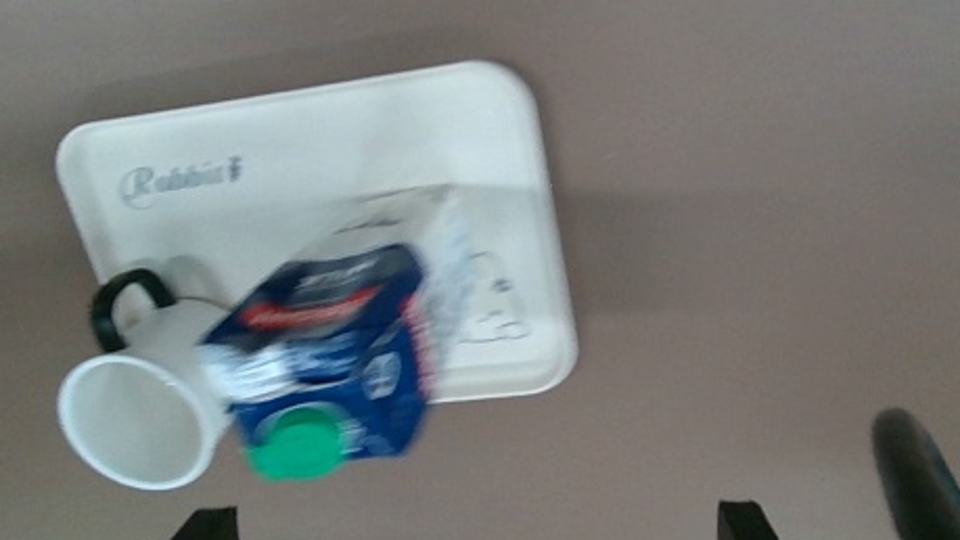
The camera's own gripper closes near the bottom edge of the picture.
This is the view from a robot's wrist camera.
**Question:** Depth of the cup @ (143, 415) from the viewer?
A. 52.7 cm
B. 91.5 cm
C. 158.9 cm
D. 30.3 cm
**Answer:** A. 52.7 cm

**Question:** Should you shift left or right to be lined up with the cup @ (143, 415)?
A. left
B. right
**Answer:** A. left

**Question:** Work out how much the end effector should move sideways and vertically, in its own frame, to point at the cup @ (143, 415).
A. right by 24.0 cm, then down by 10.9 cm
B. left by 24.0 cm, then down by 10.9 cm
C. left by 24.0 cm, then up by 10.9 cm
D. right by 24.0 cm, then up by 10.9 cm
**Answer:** B. left by 24.0 cm, then down by 10.9 cm

